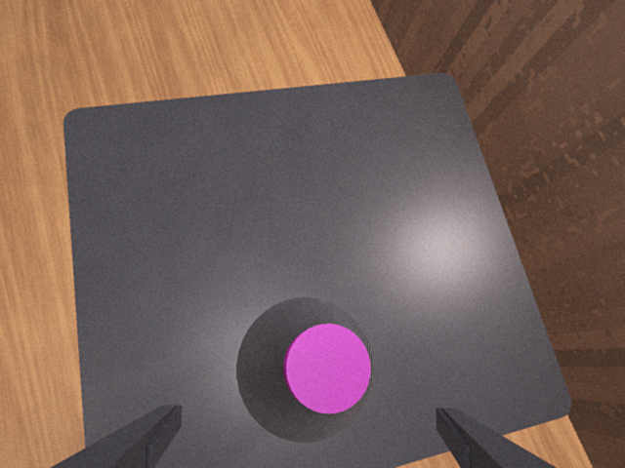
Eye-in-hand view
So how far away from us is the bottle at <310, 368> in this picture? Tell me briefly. Looks like 14.5 centimeters.
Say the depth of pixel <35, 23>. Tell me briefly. Roughly 39.3 centimeters from the viewpoint.
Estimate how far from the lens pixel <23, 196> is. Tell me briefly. It's roughly 34.4 centimeters from the lens.
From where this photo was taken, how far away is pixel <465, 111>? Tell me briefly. About 43.5 centimeters.
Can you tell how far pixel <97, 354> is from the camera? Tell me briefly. Around 31.7 centimeters.
